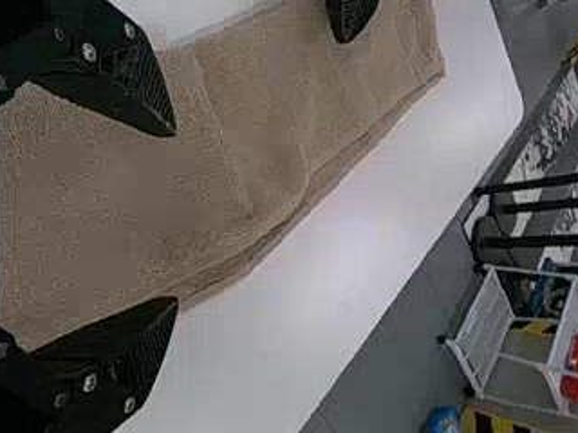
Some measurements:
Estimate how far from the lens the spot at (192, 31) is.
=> 32.6 cm
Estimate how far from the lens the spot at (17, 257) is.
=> 24.6 cm
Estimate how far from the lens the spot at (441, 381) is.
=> 182.5 cm
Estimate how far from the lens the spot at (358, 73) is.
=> 43.0 cm
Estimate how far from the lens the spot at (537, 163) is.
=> 271.5 cm
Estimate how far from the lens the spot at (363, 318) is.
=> 41.8 cm
